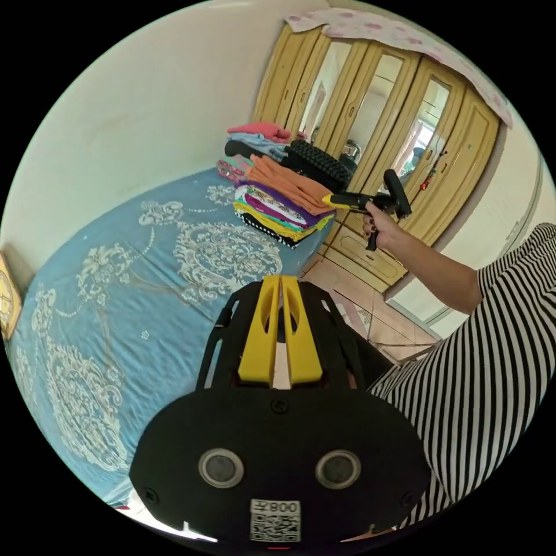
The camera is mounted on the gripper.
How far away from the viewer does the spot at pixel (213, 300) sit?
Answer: 59.2 cm.
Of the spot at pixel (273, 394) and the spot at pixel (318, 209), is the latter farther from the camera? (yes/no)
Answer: Yes.
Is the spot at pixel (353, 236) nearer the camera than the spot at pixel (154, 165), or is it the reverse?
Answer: The spot at pixel (154, 165).
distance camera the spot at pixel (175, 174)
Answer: 111.2 cm.
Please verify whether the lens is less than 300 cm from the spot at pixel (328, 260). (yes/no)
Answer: Yes.
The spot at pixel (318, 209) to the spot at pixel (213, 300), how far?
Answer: 65.6 cm.
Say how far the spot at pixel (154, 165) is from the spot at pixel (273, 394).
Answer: 166.2 cm.
